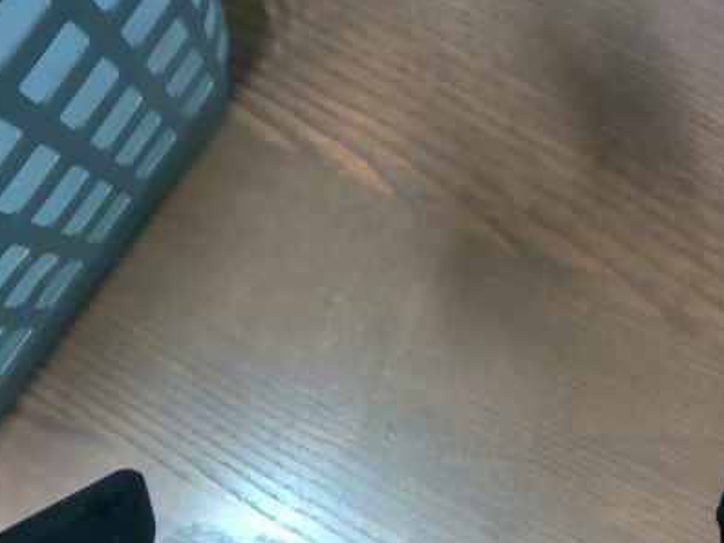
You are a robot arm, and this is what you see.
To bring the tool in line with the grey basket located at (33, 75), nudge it left.
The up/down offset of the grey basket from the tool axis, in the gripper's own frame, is 54 mm up.
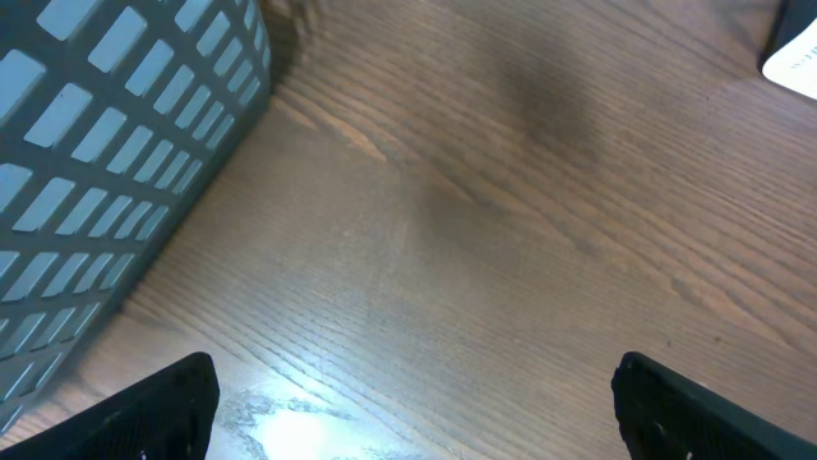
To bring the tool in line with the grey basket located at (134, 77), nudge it left.
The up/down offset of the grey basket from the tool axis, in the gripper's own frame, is 54 mm up.
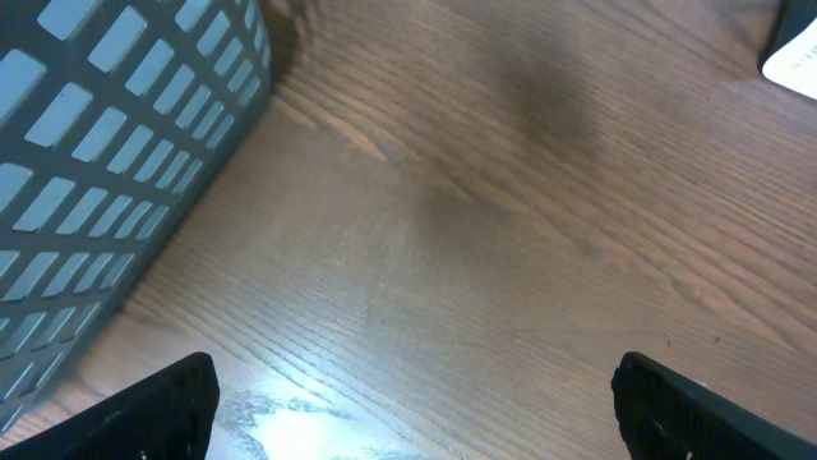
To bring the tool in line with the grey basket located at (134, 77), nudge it left.
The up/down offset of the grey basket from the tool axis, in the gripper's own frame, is 54 mm up.
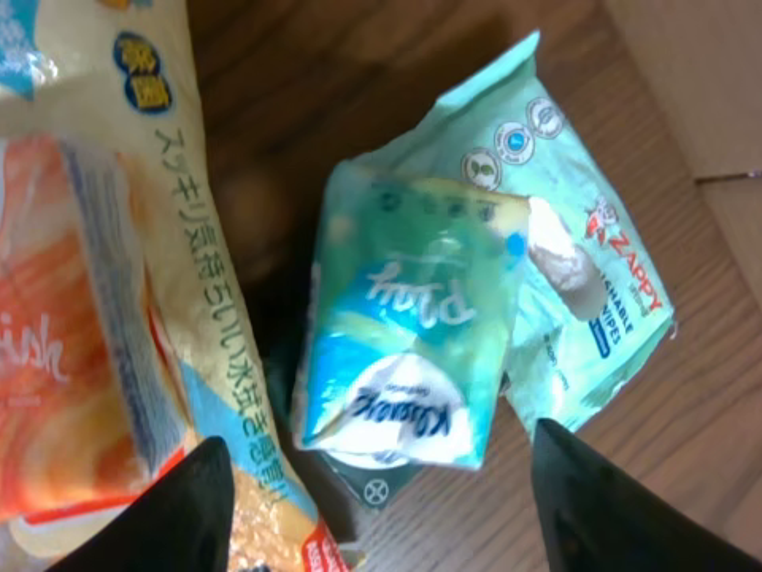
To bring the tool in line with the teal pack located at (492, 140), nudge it right.
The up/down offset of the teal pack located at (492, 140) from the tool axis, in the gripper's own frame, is 45 mm up.
